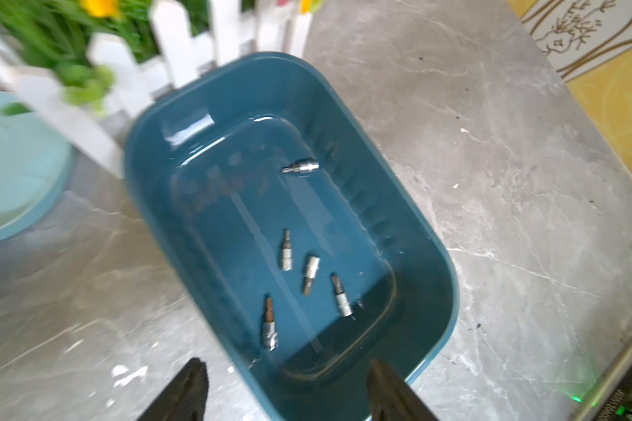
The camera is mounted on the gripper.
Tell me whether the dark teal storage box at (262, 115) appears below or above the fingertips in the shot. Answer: The dark teal storage box at (262, 115) appears above the fingertips in the shot.
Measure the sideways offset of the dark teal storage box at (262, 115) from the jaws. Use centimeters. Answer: Just about 2.1 centimeters left.
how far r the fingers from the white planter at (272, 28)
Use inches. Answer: 8.5 inches, roughly.
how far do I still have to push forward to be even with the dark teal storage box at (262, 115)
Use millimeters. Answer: Close to 213 millimeters.
